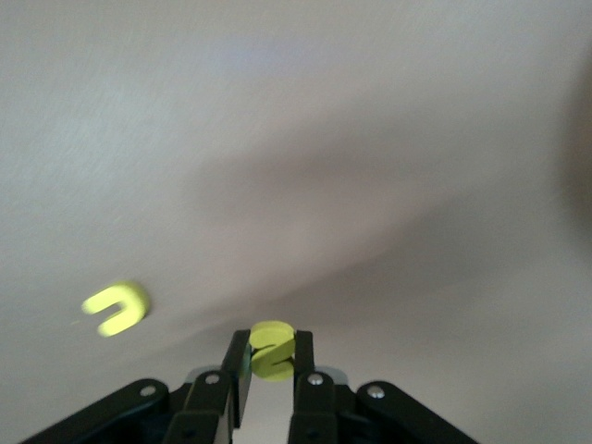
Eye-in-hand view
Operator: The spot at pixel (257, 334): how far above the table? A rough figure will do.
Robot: 5 centimeters
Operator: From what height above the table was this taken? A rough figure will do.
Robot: 18 centimeters
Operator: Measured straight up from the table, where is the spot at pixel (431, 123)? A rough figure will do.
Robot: 0 centimeters
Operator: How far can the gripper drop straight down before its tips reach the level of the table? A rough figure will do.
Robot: 3 centimeters
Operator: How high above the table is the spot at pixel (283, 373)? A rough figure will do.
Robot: 5 centimeters
